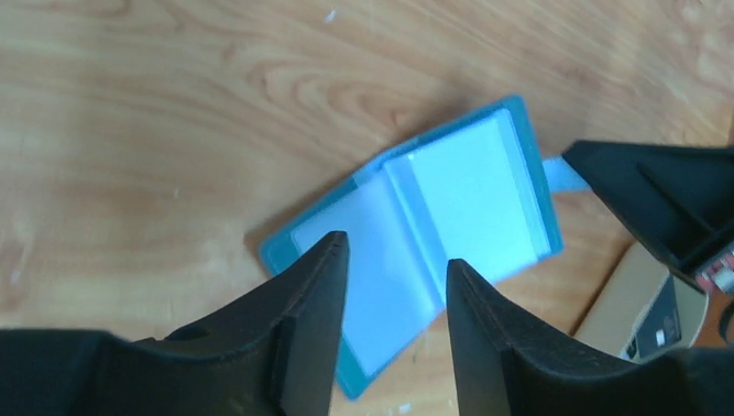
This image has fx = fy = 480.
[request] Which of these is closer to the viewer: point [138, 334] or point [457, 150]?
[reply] Going with point [138, 334].
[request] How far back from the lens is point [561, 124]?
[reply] Looks like 0.322 metres.
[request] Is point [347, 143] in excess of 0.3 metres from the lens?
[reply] no
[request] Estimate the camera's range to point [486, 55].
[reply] 0.274 metres.
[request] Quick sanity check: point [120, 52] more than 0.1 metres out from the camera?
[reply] yes
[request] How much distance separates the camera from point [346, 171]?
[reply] Roughly 0.236 metres from the viewpoint.
